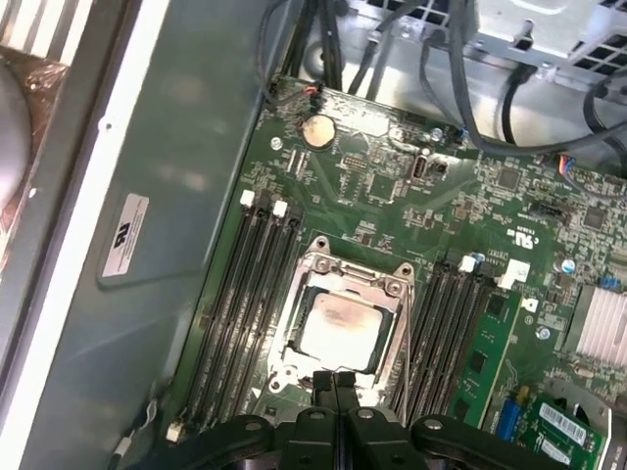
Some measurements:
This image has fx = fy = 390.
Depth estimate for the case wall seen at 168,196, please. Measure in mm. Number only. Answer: 161
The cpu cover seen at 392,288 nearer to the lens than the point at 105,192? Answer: No
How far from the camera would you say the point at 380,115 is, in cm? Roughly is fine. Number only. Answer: 25
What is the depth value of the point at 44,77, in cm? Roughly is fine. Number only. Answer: 27
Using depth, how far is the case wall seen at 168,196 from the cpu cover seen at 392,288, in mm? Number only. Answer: 141
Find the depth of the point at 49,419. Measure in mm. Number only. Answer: 126
